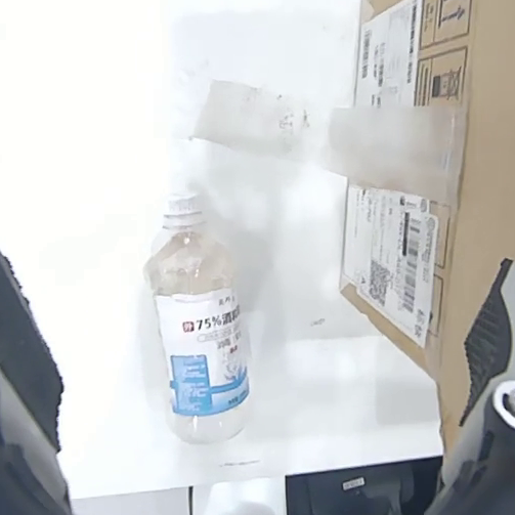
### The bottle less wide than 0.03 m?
nope

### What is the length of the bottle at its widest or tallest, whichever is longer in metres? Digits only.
0.179

